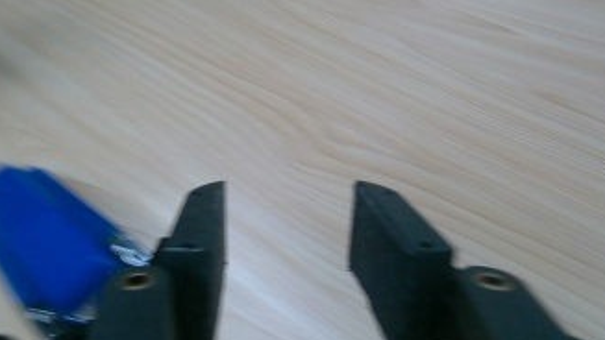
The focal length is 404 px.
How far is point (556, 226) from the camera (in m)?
0.181
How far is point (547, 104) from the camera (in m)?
0.229
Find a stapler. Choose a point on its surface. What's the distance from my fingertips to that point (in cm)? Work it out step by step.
Where the fingertips would meet: pixel (286, 211), depth ≈ 11.2 cm
Stapler: pixel (43, 235), depth ≈ 18.2 cm
Forward = object depth − fingertip depth = 18.2 − 11.2 = 7.0 cm
Right of the fingertips ≈ -10.5 cm
Down from the fingertips ≈ 1.5 cm
Distance = √(forward² + right² + down²) = √(7.0² + (-10.5)² + 1.5²) = 12.7 cm
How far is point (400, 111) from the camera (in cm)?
23.8
